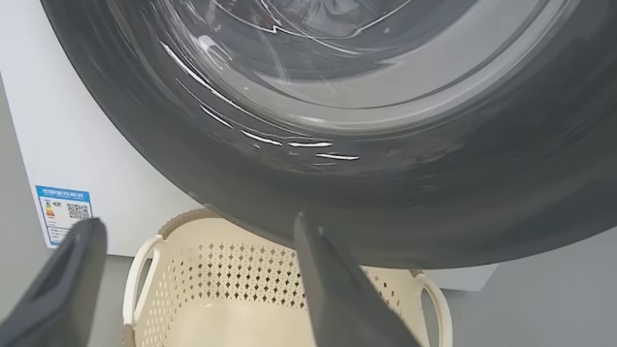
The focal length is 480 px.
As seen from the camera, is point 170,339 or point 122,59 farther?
point 170,339

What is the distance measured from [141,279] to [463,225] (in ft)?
1.16

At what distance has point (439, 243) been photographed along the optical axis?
0.34 metres

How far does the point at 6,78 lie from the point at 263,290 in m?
0.37

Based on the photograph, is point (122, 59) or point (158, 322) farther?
point (158, 322)

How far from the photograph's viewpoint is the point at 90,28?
1.161 ft

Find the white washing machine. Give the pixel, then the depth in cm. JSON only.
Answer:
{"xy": [21, 49], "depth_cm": 38.7}

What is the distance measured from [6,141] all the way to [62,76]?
1.303ft

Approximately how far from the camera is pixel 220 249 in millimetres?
540

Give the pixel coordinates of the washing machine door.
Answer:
(612, 125)

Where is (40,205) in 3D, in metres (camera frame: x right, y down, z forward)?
(-0.314, 0.040, 0.516)

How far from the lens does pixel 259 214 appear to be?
0.39m

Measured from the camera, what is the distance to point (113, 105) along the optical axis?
38.0 centimetres

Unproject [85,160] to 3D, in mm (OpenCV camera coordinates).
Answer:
(-236, -13, 476)

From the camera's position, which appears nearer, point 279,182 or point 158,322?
point 279,182

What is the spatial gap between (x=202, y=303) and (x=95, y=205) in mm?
174

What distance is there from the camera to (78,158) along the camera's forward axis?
473 mm

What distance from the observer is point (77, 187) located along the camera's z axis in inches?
19.74

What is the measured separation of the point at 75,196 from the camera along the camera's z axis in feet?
1.67
